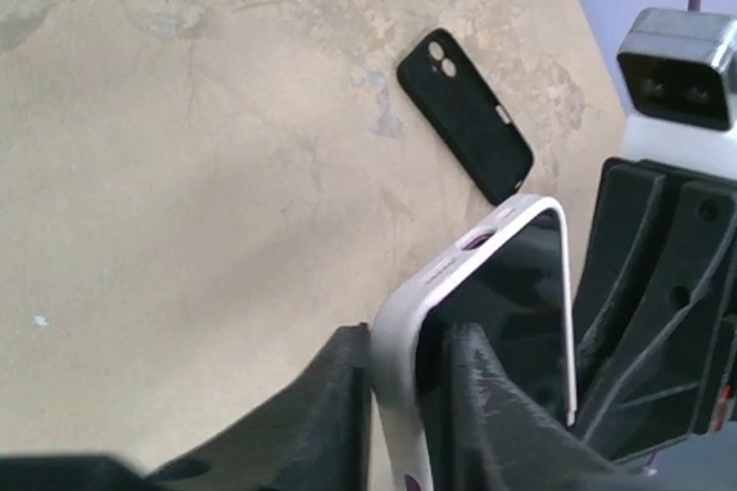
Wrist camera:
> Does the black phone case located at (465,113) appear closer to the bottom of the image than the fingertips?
no
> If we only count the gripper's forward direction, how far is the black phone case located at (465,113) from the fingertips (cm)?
36.4cm
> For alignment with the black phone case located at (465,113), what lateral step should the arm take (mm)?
24mm right
